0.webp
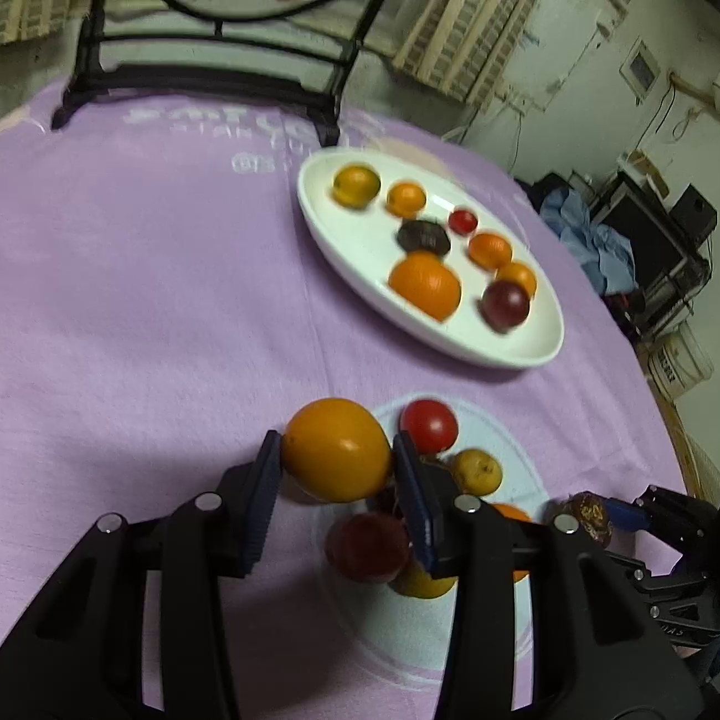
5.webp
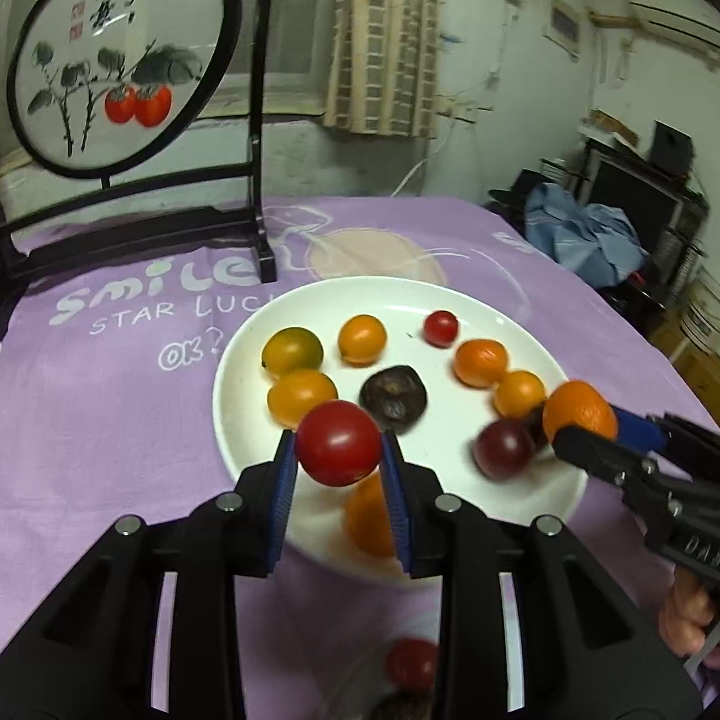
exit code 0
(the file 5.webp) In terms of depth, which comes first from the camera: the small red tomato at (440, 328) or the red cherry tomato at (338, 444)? The red cherry tomato
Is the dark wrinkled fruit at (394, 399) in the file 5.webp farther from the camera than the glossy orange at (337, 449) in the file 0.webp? Yes
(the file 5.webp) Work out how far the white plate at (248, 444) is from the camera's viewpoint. 18.1 centimetres
